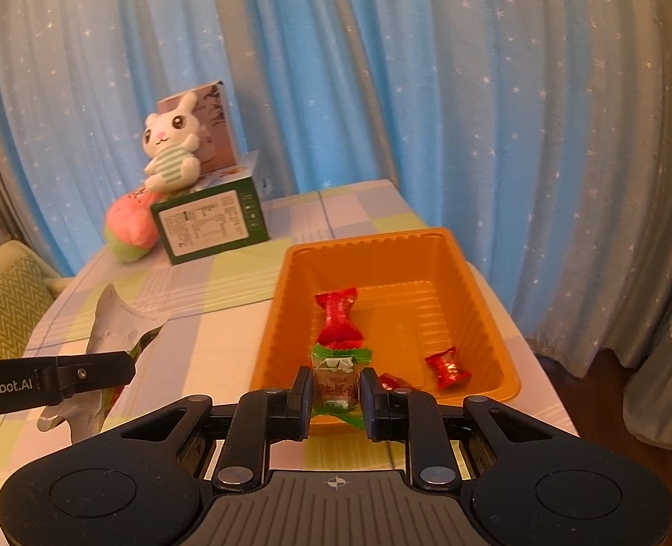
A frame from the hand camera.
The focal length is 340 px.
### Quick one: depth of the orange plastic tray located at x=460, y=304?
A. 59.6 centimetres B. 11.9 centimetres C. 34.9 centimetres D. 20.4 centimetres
C

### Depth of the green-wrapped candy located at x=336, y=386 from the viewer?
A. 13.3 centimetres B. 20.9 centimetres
A

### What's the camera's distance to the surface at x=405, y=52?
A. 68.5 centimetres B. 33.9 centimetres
A

